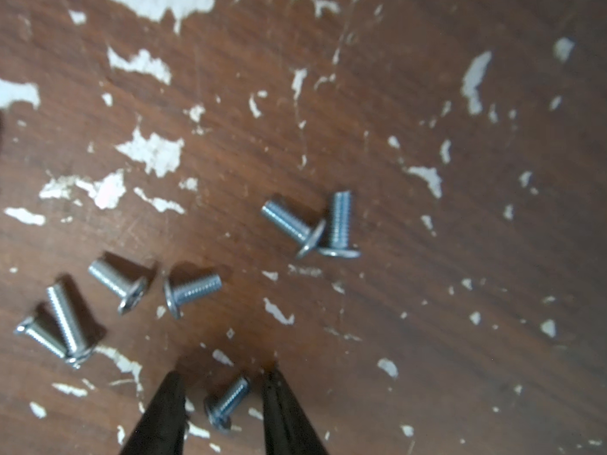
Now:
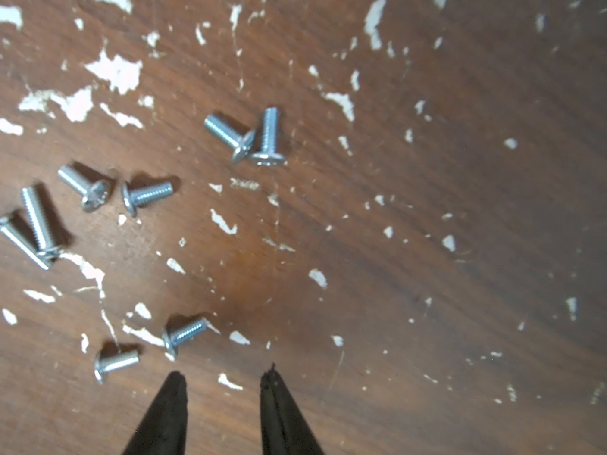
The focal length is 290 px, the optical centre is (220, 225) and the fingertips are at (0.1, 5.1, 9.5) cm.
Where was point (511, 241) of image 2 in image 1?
out of view
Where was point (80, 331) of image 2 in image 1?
[115, 424]
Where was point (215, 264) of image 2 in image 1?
[268, 355]
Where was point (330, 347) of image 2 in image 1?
[399, 437]
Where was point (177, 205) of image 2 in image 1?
[225, 295]
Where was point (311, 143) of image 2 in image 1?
[387, 224]
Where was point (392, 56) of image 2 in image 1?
[495, 121]
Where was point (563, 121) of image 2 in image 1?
out of view
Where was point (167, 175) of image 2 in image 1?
[214, 264]
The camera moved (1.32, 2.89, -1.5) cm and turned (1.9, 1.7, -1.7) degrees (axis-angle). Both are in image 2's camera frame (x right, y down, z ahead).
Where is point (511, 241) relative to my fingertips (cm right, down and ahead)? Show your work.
Same point in image 1: out of view, so can't triangulate
Estimated depth ≈ 10.3 cm
Right of the camera = (x - centre x) · depth / focal length = (511 - 220) · 10.3 / 290 = 10.3 cm
Down from the camera = (y - centre y) · depth / focal length = (241 - 225) · 10.3 / 290 = 0.6 cm
Offset = (right, down, depth) - fingertips = (10.3, 0.6, 10.3) - (0.1, 5.1, 9.5) = (10.2, -4.5, 0.8) cm
Would closing now pinch that exact spot? no
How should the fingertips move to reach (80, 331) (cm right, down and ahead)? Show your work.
Same point in image 1: (115, 424)
Lens distortion: small
Corrected for the turn = (115, 424) rotated by (-1.9, -1.7, 1.7) degrees = (96, 437)
Disparity in y = 437 - 331 = 106 px
Pixels from centre = 437 - 225 = 212 px
Depth = (focal length · move down - pixels from centre · move ahead) / disparity = (290 · 2.89 - 212 · (-1.5)) / 106 = (838.1 - (-318)) / 106 = 1156.1 / 106 = 10.9 cm
Right of the camera ≈ -5.3 cm
Down from the camera ≈ 3.7 cm
Offset = (right, down, depth) - fingertips = (-5.3, 3.7, 10.9) - (0.1, 5.1, 9.5) = (-5.4, -1.4, 1.4) cm
Would closing now pinch that exact spot? no
